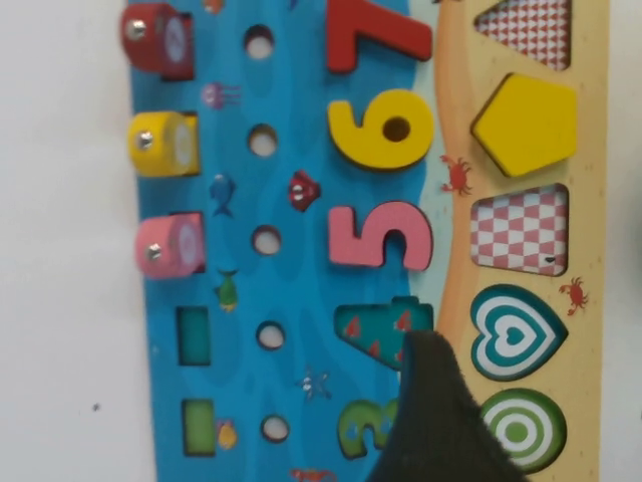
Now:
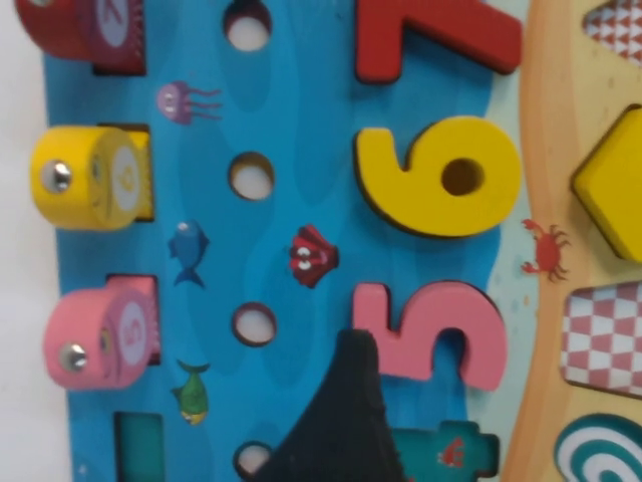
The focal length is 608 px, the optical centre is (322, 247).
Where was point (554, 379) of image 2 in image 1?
[467, 263]
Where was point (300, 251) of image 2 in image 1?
[295, 188]
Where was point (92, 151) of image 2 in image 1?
[164, 124]
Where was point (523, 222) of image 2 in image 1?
[440, 157]
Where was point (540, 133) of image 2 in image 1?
[447, 98]
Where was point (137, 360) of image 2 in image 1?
[191, 262]
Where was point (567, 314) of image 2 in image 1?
[475, 219]
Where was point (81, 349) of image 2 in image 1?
[158, 246]
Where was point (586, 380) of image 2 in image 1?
[492, 263]
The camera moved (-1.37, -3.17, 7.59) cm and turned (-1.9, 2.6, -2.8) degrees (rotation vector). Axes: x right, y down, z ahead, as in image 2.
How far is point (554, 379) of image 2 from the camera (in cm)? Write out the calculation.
In image 1: (467, 263)
Lens distortion: small
With the camera's turn undone = (467, 263) rotated by (1.9, -2.6, 2.8) degrees = (438, 249)
Shift in y = 249 - 379 = -130 px
Pixels from centre = 249 - 247 = 2 px
Depth = (focal length * move down - pixels from centre * move ahead) / shift = (608 * (-3.17) - 2 * 7.59) / (-130) = (-1927.36 - 15.18) / (-130) = -1942.54 / (-130) = 14.9 cm
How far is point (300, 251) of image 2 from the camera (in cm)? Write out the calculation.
In image 1: (295, 188)
Lens distortion: small
With the camera's turn undone = (295, 188) rotated by (1.9, -2.6, 2.8) degrees = (271, 165)
Shift in y = 165 - 251 = -86 px
Pixels from centre = 165 - 247 = -82 px
Depth = (focal length * move down - pixels from centre * move ahead) / shift = (608 * (-3.17) - (-82) * 7.59) / (-86) = (-1927.36 - (-622.38)) / (-86) = -1304.98 / (-86) = 15.2 cm
